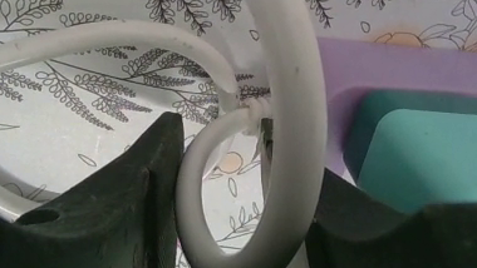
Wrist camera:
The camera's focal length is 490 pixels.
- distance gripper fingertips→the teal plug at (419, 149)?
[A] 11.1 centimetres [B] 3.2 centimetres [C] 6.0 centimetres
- C
